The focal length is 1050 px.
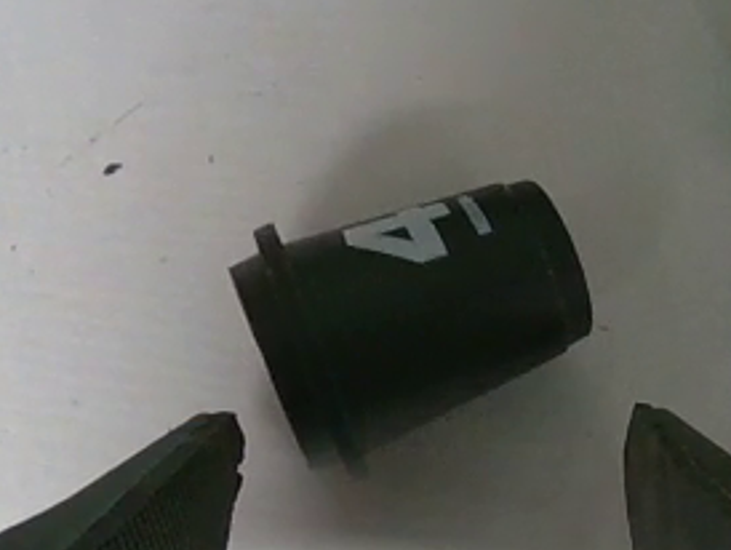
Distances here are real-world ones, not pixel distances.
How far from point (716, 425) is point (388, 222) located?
2.26 inches

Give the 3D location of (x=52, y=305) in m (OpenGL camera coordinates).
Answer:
(-0.049, -0.005, -0.166)

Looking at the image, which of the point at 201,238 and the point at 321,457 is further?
the point at 201,238

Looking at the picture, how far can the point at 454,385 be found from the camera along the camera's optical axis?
0.443 feet

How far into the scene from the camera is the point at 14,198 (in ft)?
0.55

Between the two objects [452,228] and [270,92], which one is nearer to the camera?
[452,228]

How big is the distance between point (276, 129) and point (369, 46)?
0.062 feet

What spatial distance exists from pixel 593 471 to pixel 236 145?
0.07 m

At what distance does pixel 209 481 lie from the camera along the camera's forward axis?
5.38 inches

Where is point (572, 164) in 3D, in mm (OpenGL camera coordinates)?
(31, 16, -155)

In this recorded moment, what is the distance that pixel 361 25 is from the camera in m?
0.16

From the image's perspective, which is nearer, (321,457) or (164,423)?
(321,457)

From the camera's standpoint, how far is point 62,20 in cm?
16.9

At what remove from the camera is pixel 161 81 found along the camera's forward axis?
0.17 meters

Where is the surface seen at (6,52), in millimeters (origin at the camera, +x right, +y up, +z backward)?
(-56, 35, -170)

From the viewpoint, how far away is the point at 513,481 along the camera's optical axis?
0.506 feet

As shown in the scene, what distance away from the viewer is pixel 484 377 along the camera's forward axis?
0.14 meters

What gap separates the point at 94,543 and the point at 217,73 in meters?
0.09

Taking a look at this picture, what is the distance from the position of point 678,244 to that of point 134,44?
89 millimetres

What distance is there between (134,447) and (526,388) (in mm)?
61

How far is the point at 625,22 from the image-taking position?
155 mm
